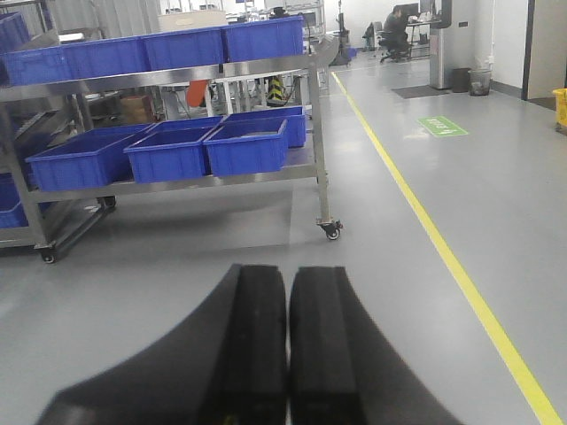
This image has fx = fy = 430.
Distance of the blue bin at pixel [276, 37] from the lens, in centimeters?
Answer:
About 182.9 cm
